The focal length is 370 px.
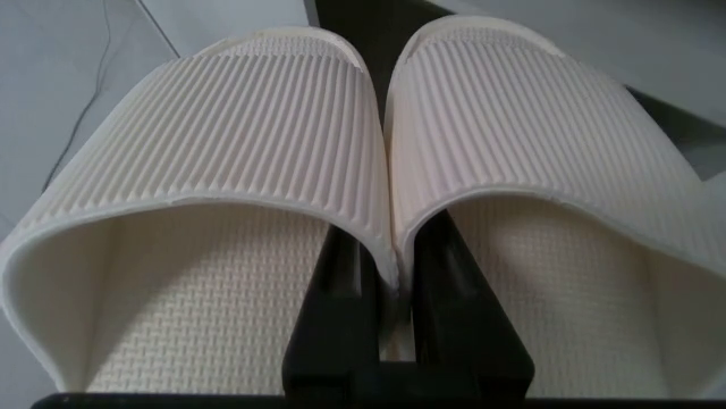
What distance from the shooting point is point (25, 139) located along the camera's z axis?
1121 millimetres

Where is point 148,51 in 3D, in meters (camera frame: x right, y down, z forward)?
(-0.670, -0.475, 1.174)

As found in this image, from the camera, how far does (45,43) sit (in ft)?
4.125

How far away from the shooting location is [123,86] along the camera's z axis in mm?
1136

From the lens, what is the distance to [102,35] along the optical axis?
1.229m

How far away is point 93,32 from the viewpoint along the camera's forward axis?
1242mm

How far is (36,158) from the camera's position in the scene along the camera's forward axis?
108.9 centimetres

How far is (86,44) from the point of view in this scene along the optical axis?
1.225 m

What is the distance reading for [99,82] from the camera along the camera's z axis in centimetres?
116.1

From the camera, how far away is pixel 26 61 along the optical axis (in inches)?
48.83
